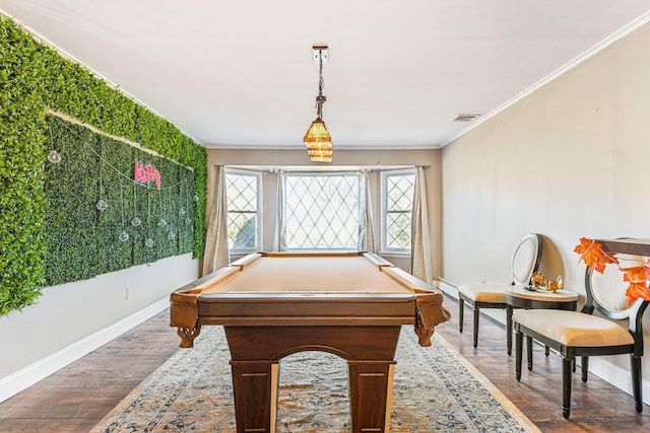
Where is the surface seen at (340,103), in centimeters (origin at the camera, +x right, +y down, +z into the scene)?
(15, -111, 390)

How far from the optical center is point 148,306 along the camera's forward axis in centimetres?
425

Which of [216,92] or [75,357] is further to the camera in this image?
[216,92]

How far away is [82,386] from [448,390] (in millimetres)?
2324

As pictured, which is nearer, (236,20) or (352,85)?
(236,20)

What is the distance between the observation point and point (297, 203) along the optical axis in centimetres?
672

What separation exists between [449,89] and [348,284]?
7.71ft

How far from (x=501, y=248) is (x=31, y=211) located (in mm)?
4024

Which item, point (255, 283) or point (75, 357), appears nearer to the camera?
point (255, 283)

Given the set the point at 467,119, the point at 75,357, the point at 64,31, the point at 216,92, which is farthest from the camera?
the point at 467,119

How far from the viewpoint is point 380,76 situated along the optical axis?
318cm

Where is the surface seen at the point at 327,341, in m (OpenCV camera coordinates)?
(0.01, 0.55, 1.73)

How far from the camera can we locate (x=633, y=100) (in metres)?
2.43

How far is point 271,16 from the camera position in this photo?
7.36 feet

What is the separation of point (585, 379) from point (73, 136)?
13.0ft

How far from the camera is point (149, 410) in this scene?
87.4 inches

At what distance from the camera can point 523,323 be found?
254 centimetres

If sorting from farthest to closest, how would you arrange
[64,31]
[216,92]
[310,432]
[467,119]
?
1. [467,119]
2. [216,92]
3. [64,31]
4. [310,432]

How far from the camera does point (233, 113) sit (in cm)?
425

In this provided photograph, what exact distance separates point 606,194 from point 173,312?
275 centimetres

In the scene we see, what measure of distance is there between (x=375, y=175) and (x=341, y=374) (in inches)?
169

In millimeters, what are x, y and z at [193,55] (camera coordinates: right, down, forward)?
(-924, -1134, 2785)

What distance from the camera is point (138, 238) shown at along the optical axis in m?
3.93
